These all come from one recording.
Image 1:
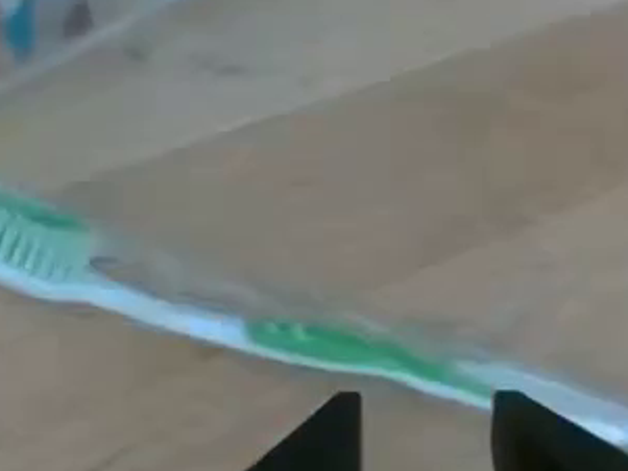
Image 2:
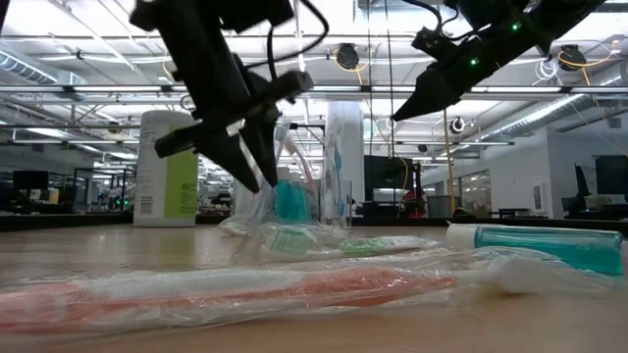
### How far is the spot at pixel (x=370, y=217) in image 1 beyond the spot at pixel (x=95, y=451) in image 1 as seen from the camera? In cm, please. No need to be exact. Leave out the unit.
2

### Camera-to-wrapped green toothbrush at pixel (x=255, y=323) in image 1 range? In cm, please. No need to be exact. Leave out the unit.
15

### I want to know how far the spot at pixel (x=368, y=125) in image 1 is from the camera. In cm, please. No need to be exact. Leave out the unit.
17

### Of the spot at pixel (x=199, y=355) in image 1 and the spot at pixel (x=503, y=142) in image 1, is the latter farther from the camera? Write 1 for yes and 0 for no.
1

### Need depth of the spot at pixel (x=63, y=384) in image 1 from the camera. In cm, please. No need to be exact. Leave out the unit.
14

